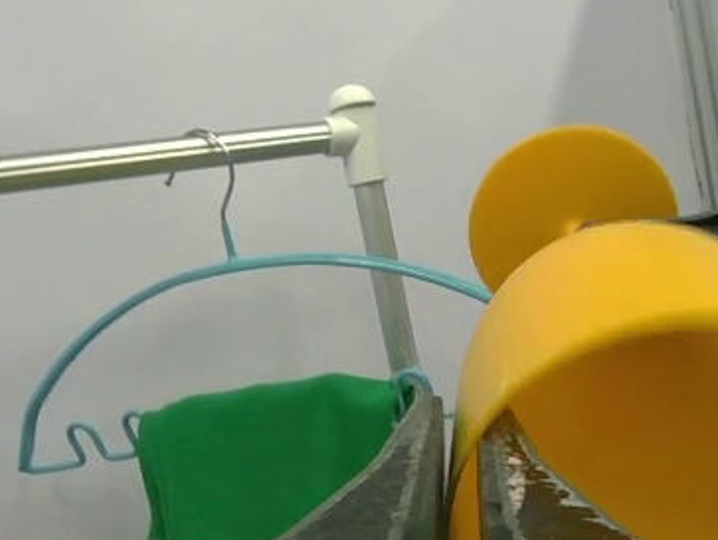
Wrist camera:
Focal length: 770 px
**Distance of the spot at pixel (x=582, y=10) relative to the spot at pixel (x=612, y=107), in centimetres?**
roughly 10.9 cm

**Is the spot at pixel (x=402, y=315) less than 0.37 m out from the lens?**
no

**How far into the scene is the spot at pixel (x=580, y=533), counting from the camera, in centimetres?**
roughly 8.0 cm

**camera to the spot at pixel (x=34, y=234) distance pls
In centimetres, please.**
roughly 63.3 cm

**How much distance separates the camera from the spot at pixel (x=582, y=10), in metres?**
roughly 0.832 m

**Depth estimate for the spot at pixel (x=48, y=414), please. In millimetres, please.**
roughly 633 mm

